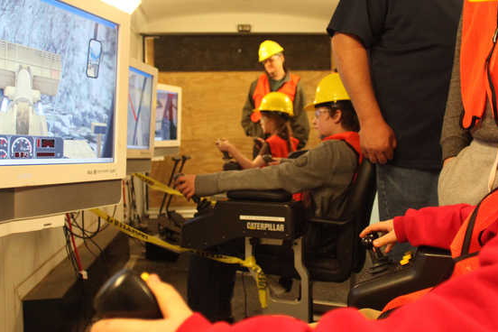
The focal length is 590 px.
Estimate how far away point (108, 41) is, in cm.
136.3
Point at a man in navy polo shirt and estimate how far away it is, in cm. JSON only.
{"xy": [410, 37], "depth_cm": 158.8}
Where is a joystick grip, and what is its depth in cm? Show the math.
Location: (126, 298)
Edges: (95, 294), (156, 302)
Span in the image = √((156 - 95)² + (302 - 294)²) = 62 px
Physical span ≈ 6.6 cm
Depth = focal length × physical span / span in the image = 590 × 6.6 / 62 = 62.8 cm
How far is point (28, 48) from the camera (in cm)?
113.6
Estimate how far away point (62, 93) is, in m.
1.223
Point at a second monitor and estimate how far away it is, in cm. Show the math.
Location: (141, 111)
Edges: (131, 171), (142, 62)
Span in the image = √((142 - 131)² + (171 - 62)²) = 110 px
Physical span ≈ 44.0 cm
Depth = focal length × physical span / span in the image = 590 × 44.0 / 110 = 236.0 cm
